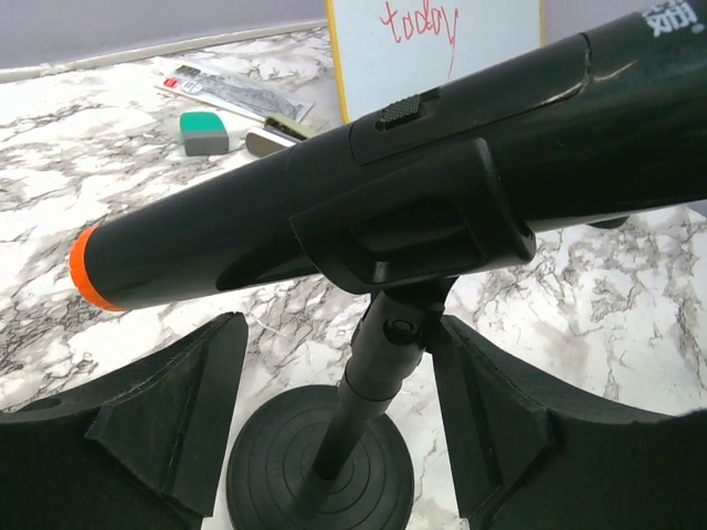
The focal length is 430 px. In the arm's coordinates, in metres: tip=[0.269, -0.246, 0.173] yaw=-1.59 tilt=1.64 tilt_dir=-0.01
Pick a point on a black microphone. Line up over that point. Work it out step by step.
Black microphone: pixel (580, 131)
Spot straight below the gripper: (337, 325)
Gap right in the picture ≈ 0.026 m
Gap up in the picture ≈ -0.022 m (measured parallel to the ground, though from here the point appears above the landing spot)
Picture right, in the arm's axes = (cos(yaw), sin(yaw)) = (cos(-1.59), sin(-1.59)) = (-0.019, -1.000)
Picture up, in the arm's axes = (-sin(yaw), cos(yaw)) = (1.000, -0.019)
Move = gap right × picture right + gap up × picture up = 0.026 × (-0.019, -1.000) + (-0.022) × (1.000, -0.019) = (-0.022, -0.026) m
Target = tip + move = (0.269, -0.246) + (-0.022, -0.026) = (0.247, -0.272) m
Distance to move = √((-0.022)² + (-0.026)²) = 0.034 m
Lined up to begin with (within 0.02 m)? 0.034 ≥ 0.02, so no
